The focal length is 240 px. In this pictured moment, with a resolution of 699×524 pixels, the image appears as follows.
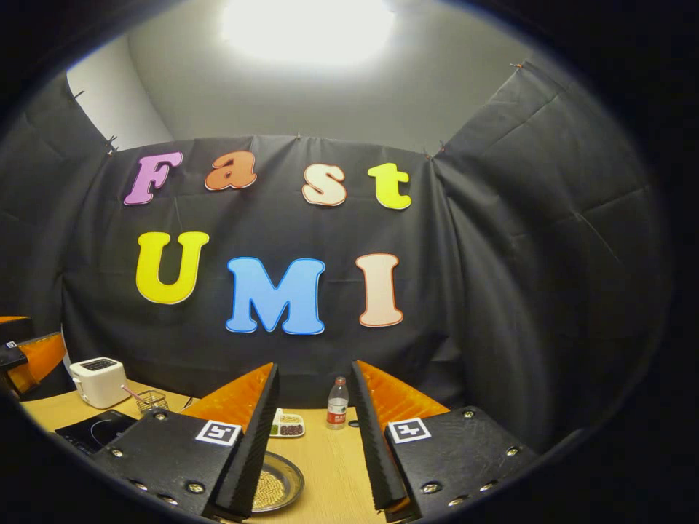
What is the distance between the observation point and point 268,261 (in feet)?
2.520

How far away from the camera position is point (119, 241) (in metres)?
0.594

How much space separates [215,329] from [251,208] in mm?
524

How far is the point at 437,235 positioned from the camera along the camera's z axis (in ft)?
2.936

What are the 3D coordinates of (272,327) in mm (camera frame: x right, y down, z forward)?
(-252, 252, 721)

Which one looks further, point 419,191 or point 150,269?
point 419,191

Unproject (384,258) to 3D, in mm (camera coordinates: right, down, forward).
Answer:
(129, -14, 855)

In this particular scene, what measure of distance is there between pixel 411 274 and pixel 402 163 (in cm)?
60.9

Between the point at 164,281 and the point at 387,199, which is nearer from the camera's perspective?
the point at 164,281

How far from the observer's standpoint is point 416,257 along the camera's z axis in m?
0.887

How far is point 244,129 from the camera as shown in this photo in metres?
1.920

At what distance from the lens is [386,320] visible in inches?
31.68

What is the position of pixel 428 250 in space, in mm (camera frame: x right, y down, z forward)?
(321, -52, 904)

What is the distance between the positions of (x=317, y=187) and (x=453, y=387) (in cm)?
105.8

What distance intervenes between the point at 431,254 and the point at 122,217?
4.288 ft

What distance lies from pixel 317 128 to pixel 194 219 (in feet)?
6.184

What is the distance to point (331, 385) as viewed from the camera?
725 mm

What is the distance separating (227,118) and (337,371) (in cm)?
261.3

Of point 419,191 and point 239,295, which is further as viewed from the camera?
point 419,191

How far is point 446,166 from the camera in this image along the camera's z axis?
947 mm

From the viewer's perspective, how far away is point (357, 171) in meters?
0.947
